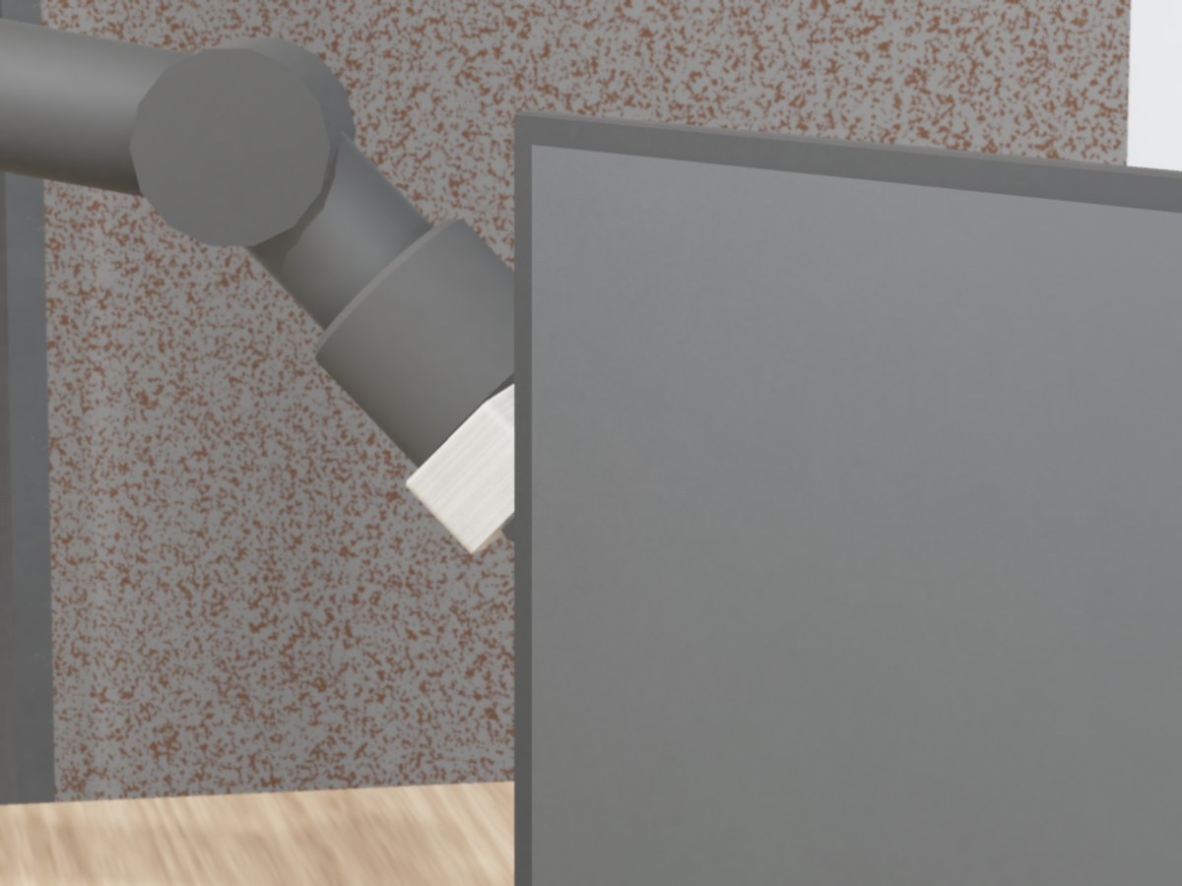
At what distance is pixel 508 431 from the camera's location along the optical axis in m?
1.322

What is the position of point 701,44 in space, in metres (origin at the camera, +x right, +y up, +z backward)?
(0.108, 0.389, -3.899)

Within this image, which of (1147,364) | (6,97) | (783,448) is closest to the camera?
(1147,364)

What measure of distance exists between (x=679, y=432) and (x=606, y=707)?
0.088 m

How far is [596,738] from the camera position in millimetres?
1126

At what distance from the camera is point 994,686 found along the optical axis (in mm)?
995

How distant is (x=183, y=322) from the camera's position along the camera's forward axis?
424.2 cm

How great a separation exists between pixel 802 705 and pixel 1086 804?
106 millimetres

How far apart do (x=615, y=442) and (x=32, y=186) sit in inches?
93.24

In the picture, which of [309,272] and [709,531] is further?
[309,272]

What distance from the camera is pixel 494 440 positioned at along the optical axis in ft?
4.341

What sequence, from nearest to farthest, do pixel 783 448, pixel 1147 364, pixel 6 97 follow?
pixel 1147 364 → pixel 783 448 → pixel 6 97

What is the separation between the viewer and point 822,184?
1.028m

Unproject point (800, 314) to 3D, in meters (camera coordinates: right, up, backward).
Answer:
(0.054, 0.033, -1.040)

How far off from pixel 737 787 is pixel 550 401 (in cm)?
12.7

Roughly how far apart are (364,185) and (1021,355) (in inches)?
17.46

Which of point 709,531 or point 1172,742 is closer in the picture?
point 1172,742

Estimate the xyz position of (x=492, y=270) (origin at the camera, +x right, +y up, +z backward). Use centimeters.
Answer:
(-3.4, 5.9, -137.1)

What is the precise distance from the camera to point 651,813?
1.109m

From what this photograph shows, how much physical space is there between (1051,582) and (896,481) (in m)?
0.059

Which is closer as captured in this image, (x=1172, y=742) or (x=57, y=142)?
(x=1172, y=742)

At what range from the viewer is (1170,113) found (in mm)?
2041

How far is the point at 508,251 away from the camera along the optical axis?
13.243ft
